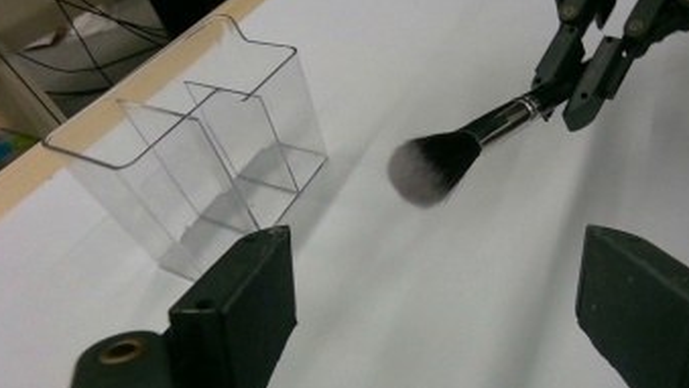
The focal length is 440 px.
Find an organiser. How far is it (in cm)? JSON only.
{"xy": [194, 147], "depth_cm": 21.2}
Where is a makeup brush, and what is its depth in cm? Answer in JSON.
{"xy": [429, 161], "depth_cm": 14.1}
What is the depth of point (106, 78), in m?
1.792
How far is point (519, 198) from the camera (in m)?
0.286
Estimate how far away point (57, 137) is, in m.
0.208
